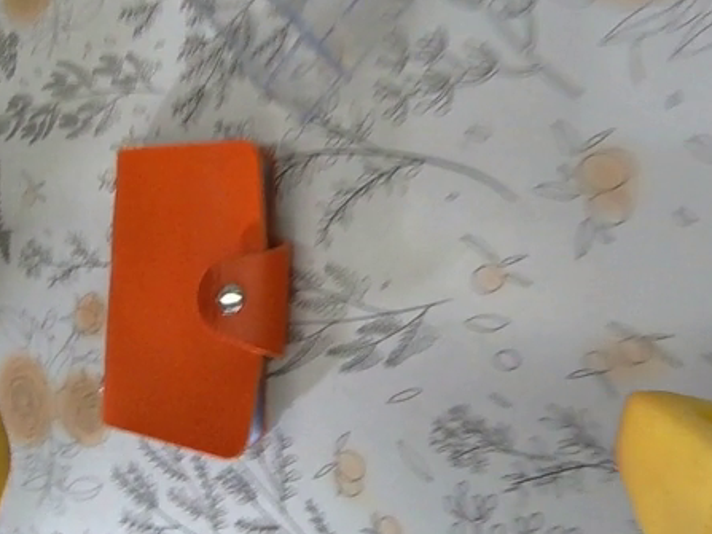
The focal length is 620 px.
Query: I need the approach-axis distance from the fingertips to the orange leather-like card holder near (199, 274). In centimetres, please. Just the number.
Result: 10.9
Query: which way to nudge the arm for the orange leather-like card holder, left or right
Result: left
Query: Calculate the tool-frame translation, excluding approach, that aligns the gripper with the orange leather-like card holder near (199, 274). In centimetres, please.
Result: 3.6 to the left / 4.3 down
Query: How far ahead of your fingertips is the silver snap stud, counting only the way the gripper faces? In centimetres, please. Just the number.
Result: 9.5
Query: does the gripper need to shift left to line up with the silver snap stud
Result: yes
